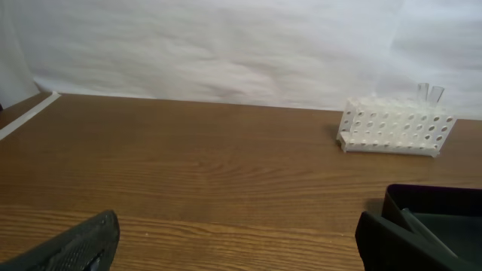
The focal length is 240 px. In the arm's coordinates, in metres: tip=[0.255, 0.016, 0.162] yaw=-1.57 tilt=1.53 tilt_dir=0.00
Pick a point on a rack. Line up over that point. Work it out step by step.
Rack: pixel (395, 126)
Spot straight below the gripper: below the picture
Error right in the picture ~ 0.272 m
Error up in the picture ~ 0.339 m
Picture right, in the arm's axes = (cos(yaw), sin(yaw)) = (cos(-1.57), sin(-1.57)) = (0.001, -1.000)
Picture up, in the arm's axes = (-sin(yaw), cos(yaw)) = (1.000, 0.001)
Move = error right * picture right + error up * picture up = 0.272 * (0.001, -1.000) + 0.339 * (1.000, 0.001) = (0.339, -0.272) m
New position = tip + move = (0.255, 0.016) + (0.339, -0.272) = (0.594, -0.256) m
Distance to move = sqrt(0.339**2 + (-0.272)**2) = 0.435 m
Lined up before moving (within 0.02 m)? 0.435 >= 0.02, so no
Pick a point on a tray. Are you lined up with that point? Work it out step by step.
Tray: pixel (436, 214)
Spot straight below the gripper: below the picture
Error right in the picture ~ 0.270 m
Error up in the picture ~ 0.185 m
Picture right, in the arm's axes = (cos(yaw), sin(yaw)) = (cos(-1.57), sin(-1.57)) = (0.001, -1.000)
Picture up, in the arm's axes = (-sin(yaw), cos(yaw)) = (1.000, 0.001)
Move = error right * picture right + error up * picture up = 0.270 * (0.001, -1.000) + 0.185 * (1.000, 0.001) = (0.185, -0.270) m
New position = tip + move = (0.255, 0.016) + (0.185, -0.270) = (0.440, -0.254) m
Distance to move = sqrt(0.185**2 + (-0.270)**2) = 0.327 m
Lined up (within 0.02 m)? 0.327 >= 0.02, so no
